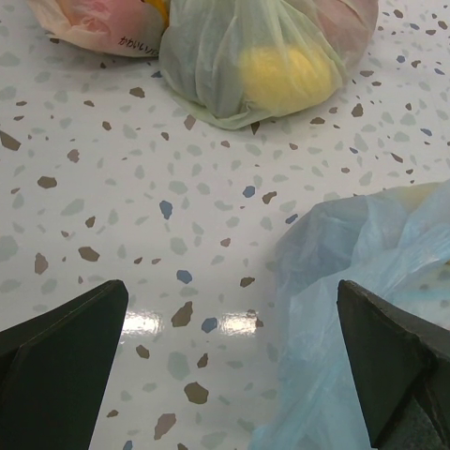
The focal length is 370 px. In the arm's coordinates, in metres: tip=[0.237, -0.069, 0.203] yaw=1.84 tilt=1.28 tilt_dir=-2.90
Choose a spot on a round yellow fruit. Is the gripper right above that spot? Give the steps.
Round yellow fruit: pixel (287, 80)
Going straight down, the gripper lands at: (215, 348)
Offset right in the picture ≈ 0.058 m
Offset up in the picture ≈ 0.240 m
Picture right, in the arm's axes = (cos(yaw), sin(yaw)) = (cos(1.84), sin(1.84)) = (-0.266, 0.964)
Picture up, in the arm's axes = (-sin(yaw), cos(yaw)) = (-0.964, -0.266)
Move = offset right * picture right + offset up * picture up = 0.058 * (-0.266, 0.964) + 0.240 * (-0.964, -0.266) = (-0.247, -0.008) m
New position = tip + move = (0.237, -0.069) + (-0.247, -0.008) = (-0.010, -0.077) m
Distance to move = sqrt((-0.247)^2 + (-0.008)^2) = 0.247 m
Lined up (within 0.02 m)? 0.247 >= 0.02, so no
